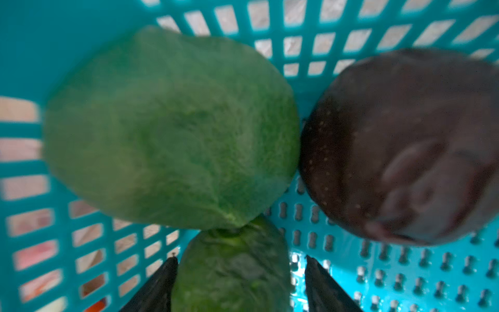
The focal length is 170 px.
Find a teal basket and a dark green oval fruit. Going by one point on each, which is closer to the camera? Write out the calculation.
Teal basket: pixel (402, 272), depth ≈ 9.7 cm
Dark green oval fruit: pixel (231, 284), depth ≈ 6.3 cm
Compare the depths: 6.3 < 9.7
Closer to the camera: dark green oval fruit
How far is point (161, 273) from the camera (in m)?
0.079
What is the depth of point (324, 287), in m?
0.072
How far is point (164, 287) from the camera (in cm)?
7.7
